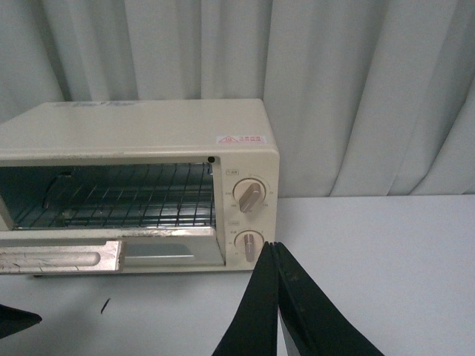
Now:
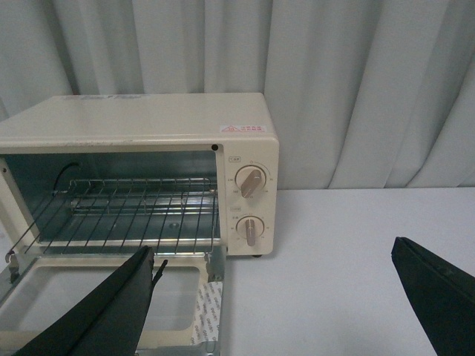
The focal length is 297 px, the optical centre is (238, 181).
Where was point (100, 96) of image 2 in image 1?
[92, 103]
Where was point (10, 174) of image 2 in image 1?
out of view
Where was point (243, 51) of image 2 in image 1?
[241, 55]
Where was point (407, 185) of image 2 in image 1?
[411, 192]
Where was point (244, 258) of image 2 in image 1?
[242, 272]
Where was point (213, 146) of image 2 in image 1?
[209, 158]
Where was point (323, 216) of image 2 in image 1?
[325, 225]
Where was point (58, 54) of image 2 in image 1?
[48, 58]
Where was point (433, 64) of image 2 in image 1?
[440, 69]
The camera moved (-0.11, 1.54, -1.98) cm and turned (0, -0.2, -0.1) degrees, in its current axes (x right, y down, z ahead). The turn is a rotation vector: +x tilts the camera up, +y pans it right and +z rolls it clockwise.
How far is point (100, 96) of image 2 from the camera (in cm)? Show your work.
Same point in image 1: (92, 103)
Lens distortion: small
Without the rotation = (92, 103) rotated by (0, 0.2, 0.1) degrees = (93, 103)
Disparity in x = 93 − 100 = -7 px, too small to triangulate
Estimated depth ≈ 48.1 cm
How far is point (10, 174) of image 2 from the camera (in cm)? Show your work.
Same point in image 1: out of view, so can't triangulate
Estimated depth ≈ 35.1 cm
